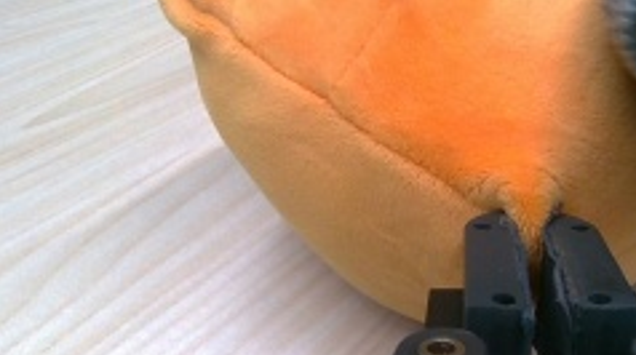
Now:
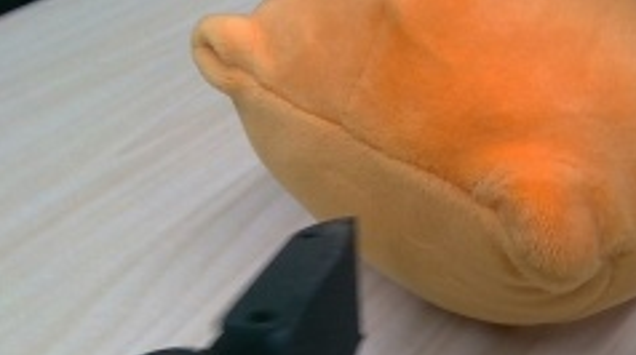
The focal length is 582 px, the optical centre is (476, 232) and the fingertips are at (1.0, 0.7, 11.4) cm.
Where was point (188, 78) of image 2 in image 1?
[112, 54]
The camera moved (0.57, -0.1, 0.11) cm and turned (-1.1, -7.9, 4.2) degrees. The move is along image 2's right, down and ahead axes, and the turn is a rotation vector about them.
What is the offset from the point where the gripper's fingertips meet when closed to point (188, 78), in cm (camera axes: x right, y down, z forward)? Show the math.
Match in image 1: (112, 54)
Lens distortion: small
Corrected for the turn = (112, 54) rotated by (1.1, 7.9, -4.2) degrees = (202, 78)
Disparity in x = 202 - 188 = 14 px
Pixels from centre = 202 - 476 = -274 px
Depth = (focal length × move right - pixels from centre × move ahead) / disparity = (582 × 0.57 - (-274) × 0.11) / 14 = (331.74 - (-30.14)) / 14 = 361.88 / 14 = 25.8 cm
Right of the camera = (x - centre x) × depth / focal length = (188 - 476) × 25.8 / 582 = -12.8 cm
Down from the camera = (y - centre y) × depth / focal length = (78 - 232) × 25.8 / 582 = -6.8 cm
From the fingertips = (right, down, depth) - fingertips = (-12.8, -6.8, 25.8) - (1.0, 0.7, 11.4) = (-13.8, -7.5, 14.4) cm
Is that point where the fingertips would close? no
